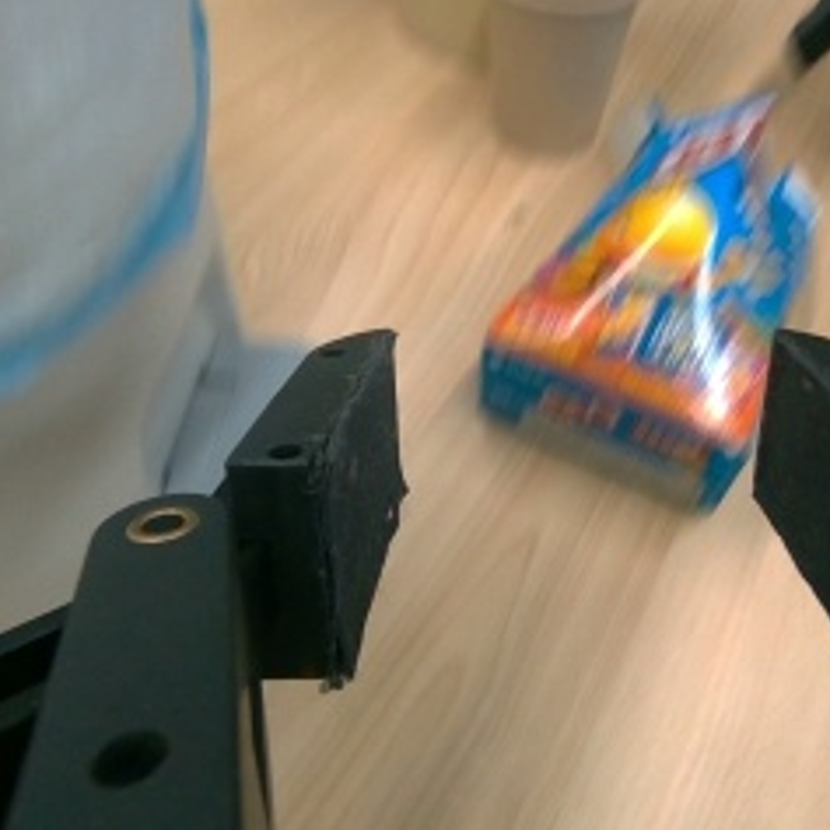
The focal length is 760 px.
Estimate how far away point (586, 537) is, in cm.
25.2
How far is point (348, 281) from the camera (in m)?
0.310
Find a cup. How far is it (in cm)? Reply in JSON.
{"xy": [558, 29], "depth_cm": 32.0}
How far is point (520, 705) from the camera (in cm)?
21.9
